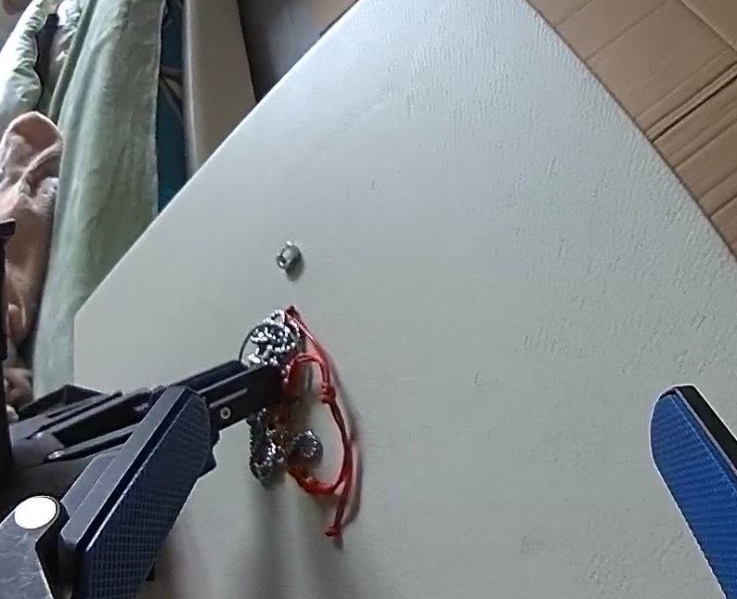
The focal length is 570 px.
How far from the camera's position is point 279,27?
4.186 ft

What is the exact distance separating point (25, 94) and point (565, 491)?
971mm

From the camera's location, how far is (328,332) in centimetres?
24.9

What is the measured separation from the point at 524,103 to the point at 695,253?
0.09 meters

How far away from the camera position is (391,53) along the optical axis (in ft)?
0.87

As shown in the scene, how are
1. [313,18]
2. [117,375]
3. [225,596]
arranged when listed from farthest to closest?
[313,18] > [117,375] > [225,596]

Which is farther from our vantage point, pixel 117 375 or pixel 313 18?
pixel 313 18

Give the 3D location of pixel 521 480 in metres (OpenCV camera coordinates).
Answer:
(0.047, 0.059, 0.172)

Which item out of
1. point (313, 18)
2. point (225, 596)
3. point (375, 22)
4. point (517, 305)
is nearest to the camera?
point (517, 305)

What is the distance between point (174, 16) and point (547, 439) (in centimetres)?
110.9

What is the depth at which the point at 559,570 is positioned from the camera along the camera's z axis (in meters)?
0.15

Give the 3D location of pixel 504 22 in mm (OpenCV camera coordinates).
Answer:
(57, -117, 219)

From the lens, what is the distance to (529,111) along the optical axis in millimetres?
201

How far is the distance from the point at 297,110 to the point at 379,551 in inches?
9.16

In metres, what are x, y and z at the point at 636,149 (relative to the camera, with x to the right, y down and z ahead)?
(0.086, -0.048, 0.167)

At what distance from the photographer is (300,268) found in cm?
27.3

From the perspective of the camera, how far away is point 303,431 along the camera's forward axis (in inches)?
9.65

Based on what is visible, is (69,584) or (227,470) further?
(227,470)

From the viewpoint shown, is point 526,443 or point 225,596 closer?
point 526,443

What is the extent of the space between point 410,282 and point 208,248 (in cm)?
16.3

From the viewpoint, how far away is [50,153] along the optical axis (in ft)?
2.18

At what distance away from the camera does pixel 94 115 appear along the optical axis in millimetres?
670

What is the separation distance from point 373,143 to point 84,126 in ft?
1.90
